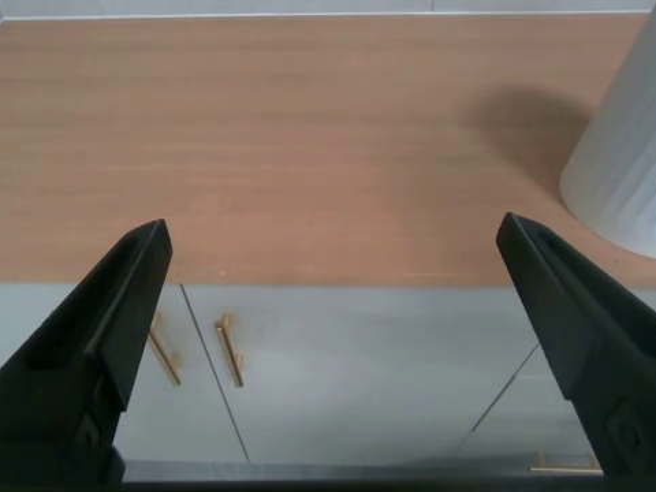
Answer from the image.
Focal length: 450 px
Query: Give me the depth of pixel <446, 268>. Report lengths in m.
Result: 0.433 m
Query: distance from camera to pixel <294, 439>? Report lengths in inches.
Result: 35.4 in
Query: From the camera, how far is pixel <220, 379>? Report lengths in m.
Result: 0.627 m
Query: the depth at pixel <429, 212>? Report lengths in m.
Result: 0.483 m
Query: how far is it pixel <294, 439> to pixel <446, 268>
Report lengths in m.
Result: 0.627 m
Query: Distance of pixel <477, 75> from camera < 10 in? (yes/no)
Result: no
